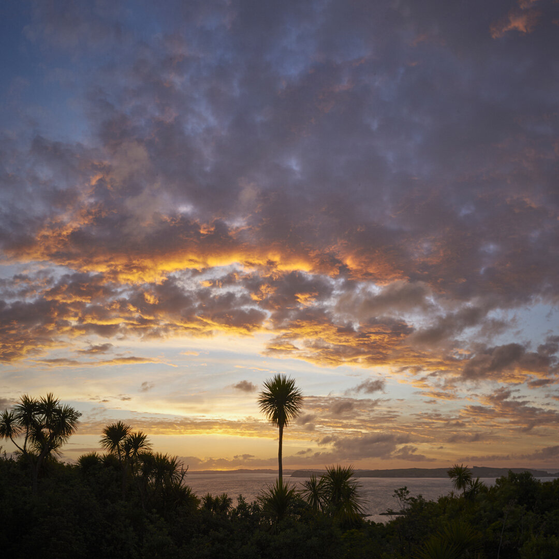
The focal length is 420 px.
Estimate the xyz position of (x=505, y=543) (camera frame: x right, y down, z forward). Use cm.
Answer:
(575, 670, 1070)

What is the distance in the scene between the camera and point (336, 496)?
19.5 m

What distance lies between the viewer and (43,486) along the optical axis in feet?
58.1

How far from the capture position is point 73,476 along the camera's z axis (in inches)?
829

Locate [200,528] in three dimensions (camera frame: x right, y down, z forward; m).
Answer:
(-2.17, 6.84, 11.59)

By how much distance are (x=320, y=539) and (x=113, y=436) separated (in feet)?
77.0

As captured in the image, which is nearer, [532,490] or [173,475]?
[532,490]

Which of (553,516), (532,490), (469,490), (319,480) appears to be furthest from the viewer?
(469,490)

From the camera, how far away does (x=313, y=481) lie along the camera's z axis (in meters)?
19.8

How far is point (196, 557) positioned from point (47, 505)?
373cm

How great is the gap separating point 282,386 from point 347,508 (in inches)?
267

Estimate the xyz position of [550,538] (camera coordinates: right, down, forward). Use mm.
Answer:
(5934, 5674, 9227)

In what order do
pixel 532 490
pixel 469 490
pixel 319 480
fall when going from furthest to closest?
pixel 469 490 → pixel 319 480 → pixel 532 490

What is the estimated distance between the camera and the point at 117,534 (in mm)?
10625

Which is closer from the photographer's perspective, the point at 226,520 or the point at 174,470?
the point at 226,520

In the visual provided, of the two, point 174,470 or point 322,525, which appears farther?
point 174,470

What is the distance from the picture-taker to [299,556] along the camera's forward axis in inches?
387

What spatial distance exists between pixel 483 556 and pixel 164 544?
318 inches

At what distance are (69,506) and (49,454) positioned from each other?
67.1 feet

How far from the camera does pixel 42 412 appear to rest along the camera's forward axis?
26469 millimetres

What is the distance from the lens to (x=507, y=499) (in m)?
13.3

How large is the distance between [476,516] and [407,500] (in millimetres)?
3398

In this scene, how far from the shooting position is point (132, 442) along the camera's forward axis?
1108 inches
